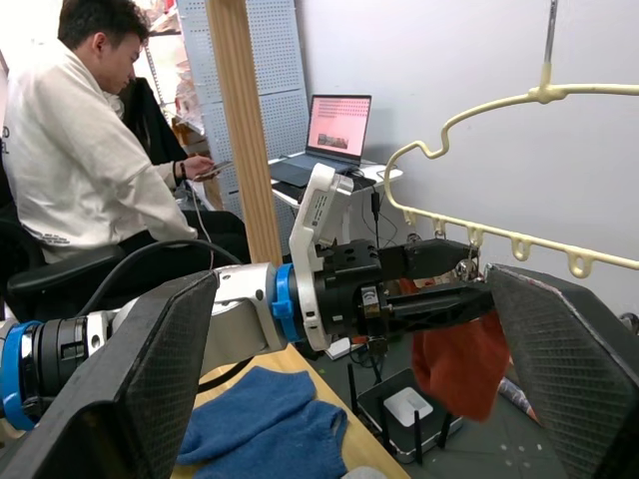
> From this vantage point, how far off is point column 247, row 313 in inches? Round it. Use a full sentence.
The distance from the camera to point column 247, row 313 comes out to 10 inches.
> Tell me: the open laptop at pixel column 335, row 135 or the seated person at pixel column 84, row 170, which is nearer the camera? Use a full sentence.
Comparing the open laptop at pixel column 335, row 135 and the seated person at pixel column 84, row 170, the smaller distance from the camera belongs to the seated person.
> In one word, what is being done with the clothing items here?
Hanging
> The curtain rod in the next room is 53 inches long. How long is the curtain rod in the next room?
The curtain rod in the next room is 53 inches long.
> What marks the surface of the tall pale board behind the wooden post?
Rows of small holes
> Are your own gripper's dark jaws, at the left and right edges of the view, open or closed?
My gripper's jaws are open.
